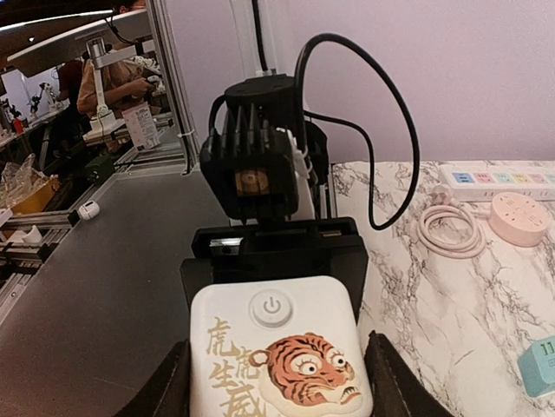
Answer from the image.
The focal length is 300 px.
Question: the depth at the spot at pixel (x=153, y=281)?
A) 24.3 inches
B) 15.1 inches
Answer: B)

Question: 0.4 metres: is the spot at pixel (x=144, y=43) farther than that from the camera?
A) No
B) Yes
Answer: B)

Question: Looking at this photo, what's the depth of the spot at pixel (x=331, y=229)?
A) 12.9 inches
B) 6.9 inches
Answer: B)

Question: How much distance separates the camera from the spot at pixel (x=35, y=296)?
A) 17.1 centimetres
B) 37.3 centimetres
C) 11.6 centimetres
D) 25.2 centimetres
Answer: B)

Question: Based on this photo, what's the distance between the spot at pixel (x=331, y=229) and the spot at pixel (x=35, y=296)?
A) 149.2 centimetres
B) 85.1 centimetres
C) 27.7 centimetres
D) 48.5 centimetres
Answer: D)

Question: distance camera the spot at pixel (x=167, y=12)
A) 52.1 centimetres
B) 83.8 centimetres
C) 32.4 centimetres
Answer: A)

